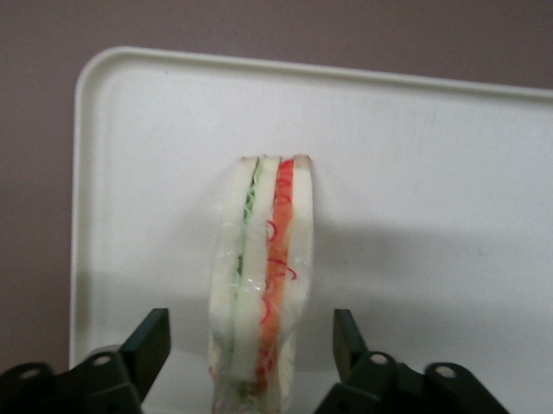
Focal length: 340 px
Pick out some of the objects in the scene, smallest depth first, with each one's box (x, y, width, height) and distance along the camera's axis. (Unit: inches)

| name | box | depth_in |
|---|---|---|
| wrapped sandwich | [209, 155, 105, 259] | 6.3 |
| white plastic tray | [71, 48, 482, 366] | 8.9 |

